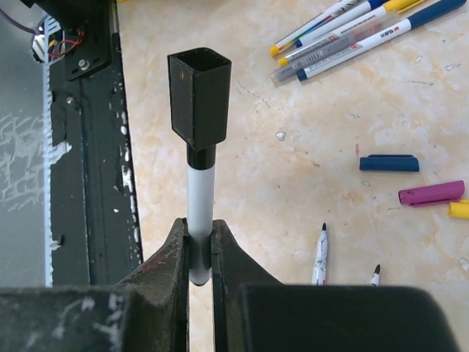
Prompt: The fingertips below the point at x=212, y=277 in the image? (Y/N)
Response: N

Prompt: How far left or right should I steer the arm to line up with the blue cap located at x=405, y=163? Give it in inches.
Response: 6.0 inches to the right

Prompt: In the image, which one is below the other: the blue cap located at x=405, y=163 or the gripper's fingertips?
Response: the gripper's fingertips

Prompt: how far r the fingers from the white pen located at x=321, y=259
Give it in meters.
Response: 0.145 meters

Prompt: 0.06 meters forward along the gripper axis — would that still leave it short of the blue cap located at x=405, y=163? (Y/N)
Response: Y

